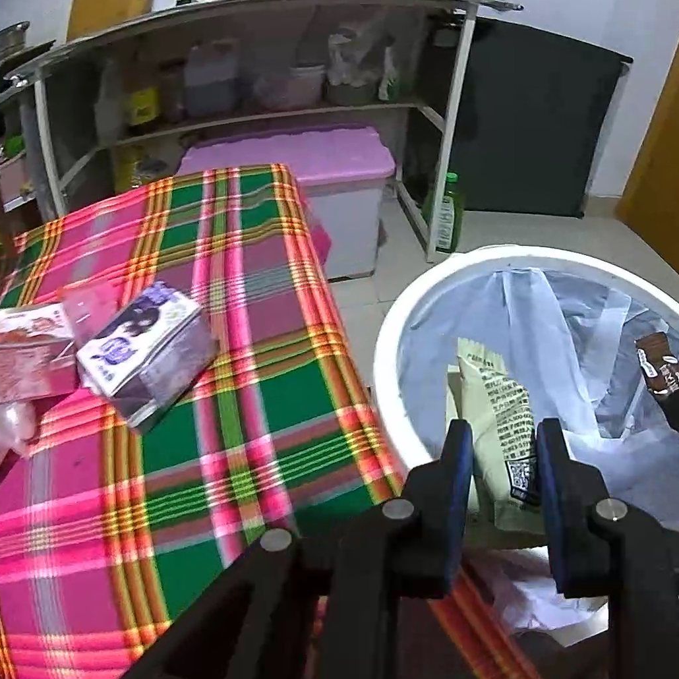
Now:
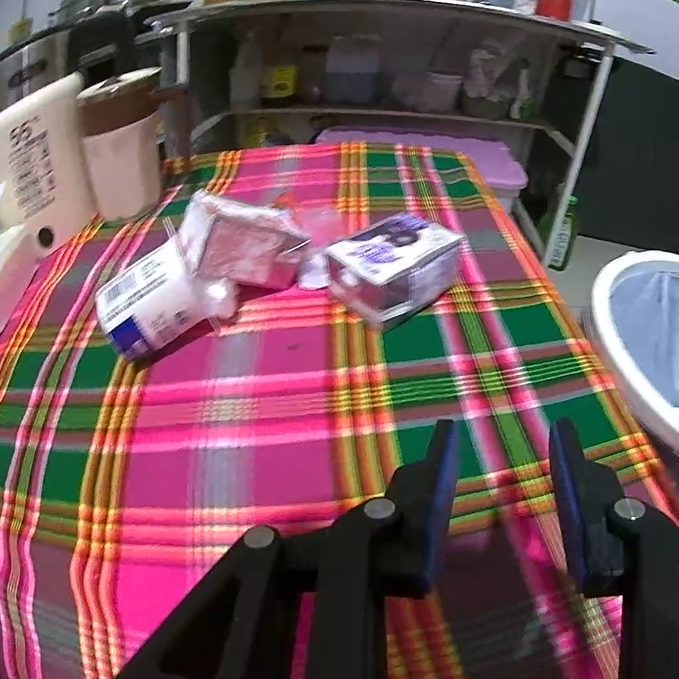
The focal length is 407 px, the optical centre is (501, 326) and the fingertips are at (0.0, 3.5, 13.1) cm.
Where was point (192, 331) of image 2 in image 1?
[6, 459]
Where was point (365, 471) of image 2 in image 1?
[137, 601]
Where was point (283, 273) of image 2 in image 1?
[63, 379]
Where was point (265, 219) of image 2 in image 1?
[41, 323]
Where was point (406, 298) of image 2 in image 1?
[148, 398]
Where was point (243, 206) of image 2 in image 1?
[28, 308]
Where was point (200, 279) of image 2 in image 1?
out of view
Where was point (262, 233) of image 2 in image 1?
[28, 348]
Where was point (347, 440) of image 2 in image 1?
[119, 568]
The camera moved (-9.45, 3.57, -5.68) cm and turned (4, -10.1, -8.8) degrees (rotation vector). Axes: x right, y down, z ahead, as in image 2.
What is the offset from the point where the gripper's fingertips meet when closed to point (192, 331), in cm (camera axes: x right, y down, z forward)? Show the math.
Same point in image 1: (6, 459)
Lens distortion: too large to triangulate
Depth by eye ≈ 18.9 cm
Right of the camera ≈ -18.2 cm
Down from the camera ≈ 0.3 cm
From the fingertips = (right, down, depth) - fingertips = (-18.2, 0.3, 18.9) - (0.0, 3.5, 13.1) = (-18.2, -3.2, 5.8) cm
If I closed now, would that point be between the fingertips? no
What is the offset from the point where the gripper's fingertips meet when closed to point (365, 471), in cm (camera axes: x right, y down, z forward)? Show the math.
Same point in image 1: (137, 601)
Lens distortion: too large to triangulate
Depth by eye ≈ 16.1 cm
Right of the camera ≈ -5.9 cm
Down from the camera ≈ 6.3 cm
From the fingertips = (right, down, depth) - fingertips = (-5.9, 6.3, 16.1) - (0.0, 3.5, 13.1) = (-5.9, 2.8, 3.0) cm
If I closed now, would that point be between the fingertips? no
